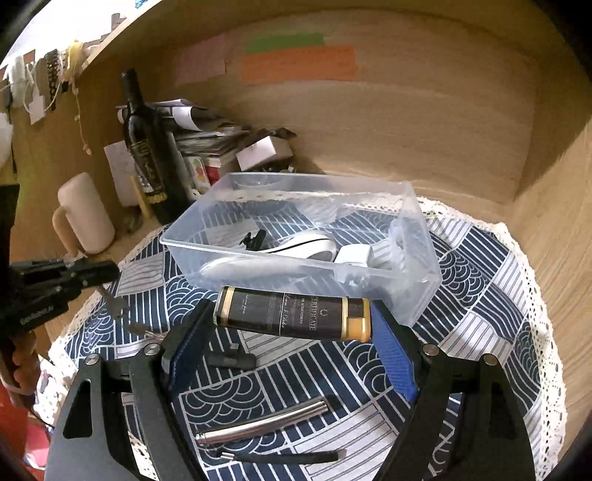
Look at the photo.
Next, the distance between the dark wine bottle at (146, 148) and the small black adapter at (231, 360). Round it. -> About 0.32 m
Is the camera closer to the metal tube at (266, 422) than to the spot at pixel (160, 157)? -> Yes
How far off is the dark wine bottle at (146, 148) from whoever took this picture? Round it. -> About 0.28 m
Estimate the distance from the camera to the white mouse at (307, 244). Round it. -> About 0.23 m
Which is nearest the camera out of the small black adapter at (231, 360) and the small black clip at (254, 239)? -> The small black adapter
whether the spot at pixel (95, 228) is farther from the viewer than the blue patterned cloth at (481, 296) -> Yes
